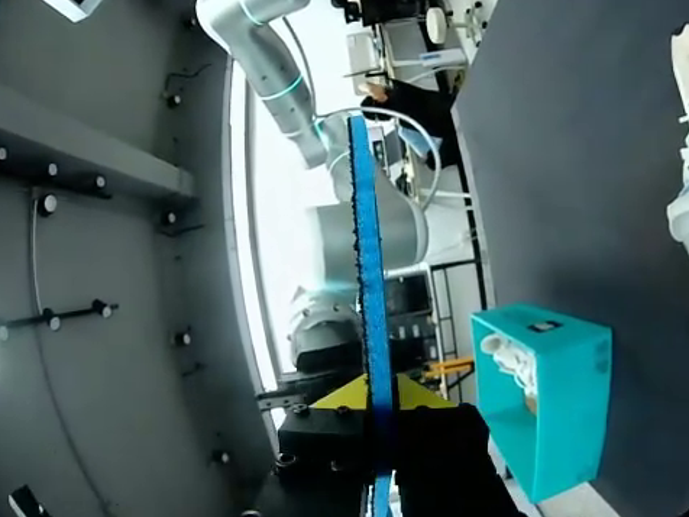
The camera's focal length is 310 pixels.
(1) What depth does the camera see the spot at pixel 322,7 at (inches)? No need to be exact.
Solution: around 131 inches
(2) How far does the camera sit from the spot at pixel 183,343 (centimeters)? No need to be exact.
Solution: around 287 centimeters
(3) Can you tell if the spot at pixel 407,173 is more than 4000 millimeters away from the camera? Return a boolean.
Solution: false
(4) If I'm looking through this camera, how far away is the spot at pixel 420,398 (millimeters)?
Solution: around 89 millimeters
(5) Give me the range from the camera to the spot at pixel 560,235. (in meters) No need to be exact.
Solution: around 0.44 meters
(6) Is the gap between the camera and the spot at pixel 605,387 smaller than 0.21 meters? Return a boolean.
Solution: false
